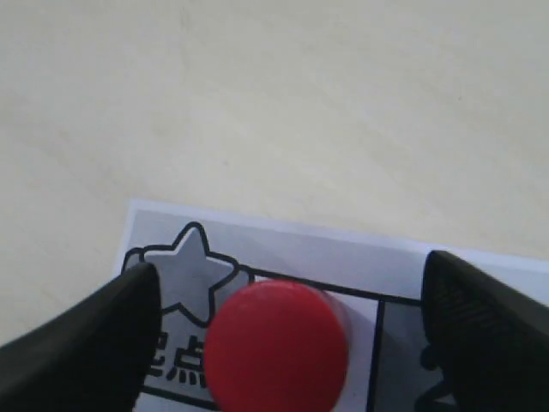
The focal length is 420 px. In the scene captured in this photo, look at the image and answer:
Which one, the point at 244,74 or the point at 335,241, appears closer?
the point at 335,241

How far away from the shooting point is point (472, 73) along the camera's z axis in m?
0.160

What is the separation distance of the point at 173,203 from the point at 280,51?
77 mm

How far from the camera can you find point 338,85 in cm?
16.9

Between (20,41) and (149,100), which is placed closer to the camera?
(149,100)

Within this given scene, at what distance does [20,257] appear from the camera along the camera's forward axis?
17.8cm

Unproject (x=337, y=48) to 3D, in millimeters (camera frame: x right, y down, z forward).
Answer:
(26, -57, 173)

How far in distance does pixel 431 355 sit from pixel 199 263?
88 mm

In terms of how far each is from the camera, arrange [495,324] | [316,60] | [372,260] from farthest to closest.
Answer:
[316,60] > [372,260] > [495,324]

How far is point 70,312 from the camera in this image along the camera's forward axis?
0.286 feet

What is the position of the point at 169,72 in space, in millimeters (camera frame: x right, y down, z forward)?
(-45, -51, 184)

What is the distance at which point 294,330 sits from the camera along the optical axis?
0.320 ft

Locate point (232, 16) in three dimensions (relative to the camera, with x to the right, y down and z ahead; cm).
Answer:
(-1.8, -7.5, 18.5)

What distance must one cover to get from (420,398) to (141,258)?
4.41 inches

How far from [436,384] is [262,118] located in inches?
4.48

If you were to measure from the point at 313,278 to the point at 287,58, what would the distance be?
9.0cm

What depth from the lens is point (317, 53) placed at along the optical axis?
0.569 feet

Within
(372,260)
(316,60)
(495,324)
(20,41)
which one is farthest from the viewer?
(20,41)

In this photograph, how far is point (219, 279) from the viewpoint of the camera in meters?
0.160

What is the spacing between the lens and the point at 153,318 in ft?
0.377

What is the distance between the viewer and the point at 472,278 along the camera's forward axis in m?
0.098

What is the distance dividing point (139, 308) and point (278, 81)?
0.351 ft

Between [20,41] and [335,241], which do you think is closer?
[335,241]
